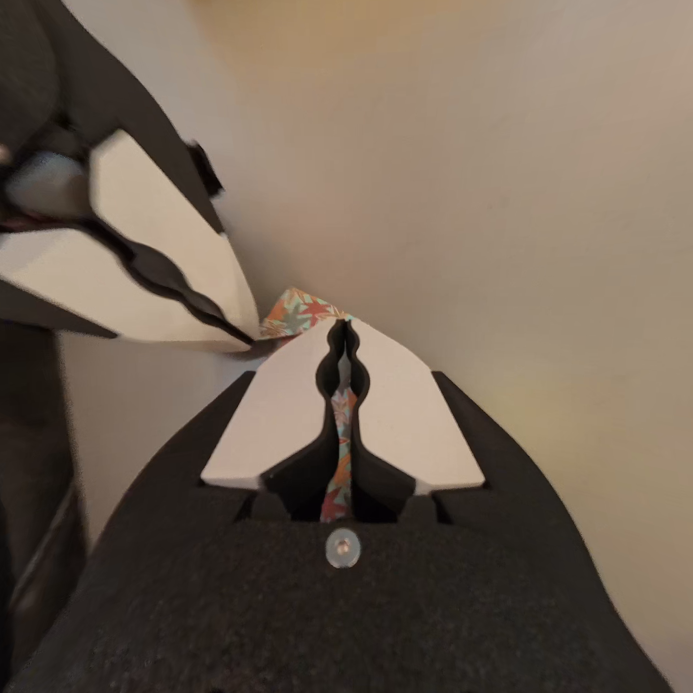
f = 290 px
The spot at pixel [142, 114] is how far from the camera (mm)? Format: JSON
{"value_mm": 95}
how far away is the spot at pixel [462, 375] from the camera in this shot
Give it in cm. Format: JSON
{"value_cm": 14.9}
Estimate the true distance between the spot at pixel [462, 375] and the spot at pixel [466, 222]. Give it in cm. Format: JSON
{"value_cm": 8.4}
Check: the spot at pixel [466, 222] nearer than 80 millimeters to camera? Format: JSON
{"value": false}
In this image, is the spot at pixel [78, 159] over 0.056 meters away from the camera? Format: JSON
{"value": true}
